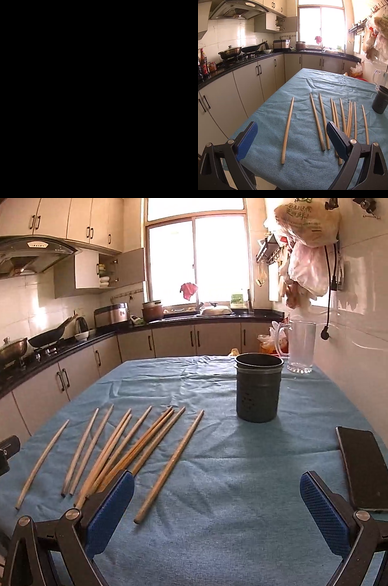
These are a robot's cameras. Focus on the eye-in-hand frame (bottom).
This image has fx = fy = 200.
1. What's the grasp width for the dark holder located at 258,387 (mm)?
71 millimetres.
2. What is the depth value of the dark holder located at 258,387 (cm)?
30.2 centimetres.
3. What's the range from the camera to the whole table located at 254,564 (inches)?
5.5 inches.
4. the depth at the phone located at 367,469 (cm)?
20.7 centimetres.
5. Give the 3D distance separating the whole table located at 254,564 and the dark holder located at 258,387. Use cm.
24.0 centimetres.
